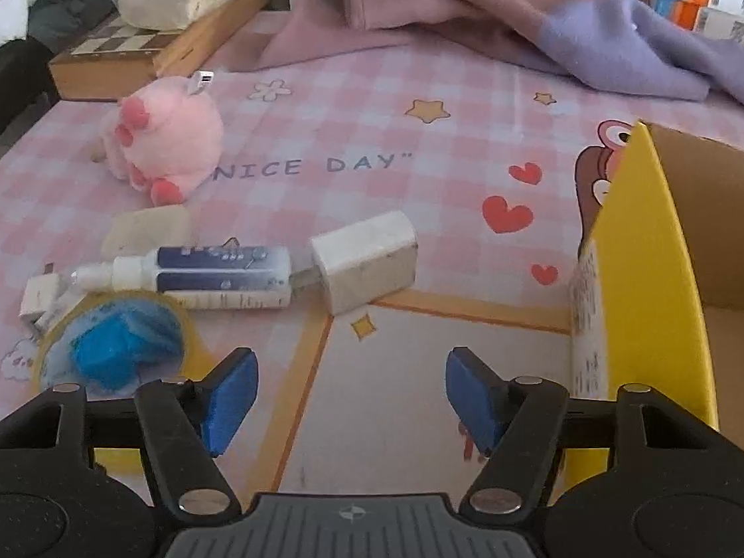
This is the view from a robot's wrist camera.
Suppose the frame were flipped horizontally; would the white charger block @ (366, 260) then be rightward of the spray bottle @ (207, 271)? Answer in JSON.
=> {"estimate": "no"}
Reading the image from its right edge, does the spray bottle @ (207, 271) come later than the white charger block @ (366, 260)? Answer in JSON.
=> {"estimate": "yes"}
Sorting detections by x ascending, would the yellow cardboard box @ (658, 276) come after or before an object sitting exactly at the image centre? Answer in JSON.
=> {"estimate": "after"}
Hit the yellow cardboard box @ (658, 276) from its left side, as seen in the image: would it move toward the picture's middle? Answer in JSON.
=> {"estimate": "no"}
